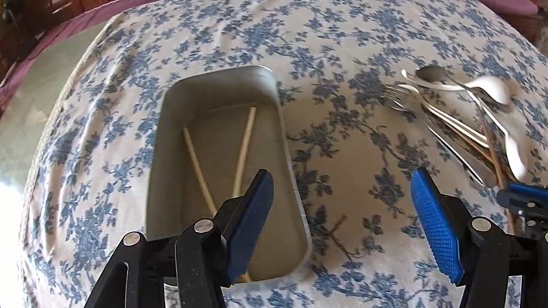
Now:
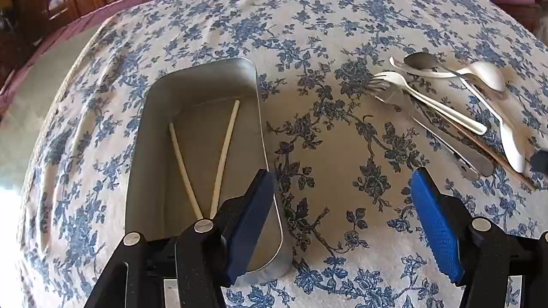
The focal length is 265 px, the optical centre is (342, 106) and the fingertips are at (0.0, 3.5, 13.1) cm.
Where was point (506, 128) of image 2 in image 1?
[510, 141]
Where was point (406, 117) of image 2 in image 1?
[418, 128]
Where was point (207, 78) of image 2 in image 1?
[224, 84]
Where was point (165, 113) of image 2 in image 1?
[179, 118]
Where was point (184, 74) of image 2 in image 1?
[200, 80]
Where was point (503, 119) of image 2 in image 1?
[507, 132]
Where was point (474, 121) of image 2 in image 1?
[480, 134]
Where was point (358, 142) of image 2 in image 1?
[373, 151]
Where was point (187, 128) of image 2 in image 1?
[202, 134]
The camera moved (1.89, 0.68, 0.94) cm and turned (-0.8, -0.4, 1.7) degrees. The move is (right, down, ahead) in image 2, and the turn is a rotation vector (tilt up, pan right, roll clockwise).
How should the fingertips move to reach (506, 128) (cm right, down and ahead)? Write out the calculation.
Match in image 1: (510, 141)
Lens distortion: too large to triangulate
Depth by eye ≈ 24.7 cm
Right of the camera ≈ 17.6 cm
Down from the camera ≈ 2.5 cm
From the fingertips = (right, down, depth) − fingertips = (17.6, 2.5, 24.7) − (0.0, 3.5, 13.1) = (17.6, -1.0, 11.6) cm
Between the fingers? no
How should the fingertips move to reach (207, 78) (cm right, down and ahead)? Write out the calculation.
Match in image 1: (224, 84)
Lens distortion: too large to triangulate
Depth by eye ≈ 26.1 cm
Right of the camera ≈ -14.7 cm
Down from the camera ≈ -3.1 cm
From the fingertips = (right, down, depth) − fingertips = (-14.7, -3.1, 26.1) − (0.0, 3.5, 13.1) = (-14.7, -6.6, 13.0) cm
Between the fingers? no
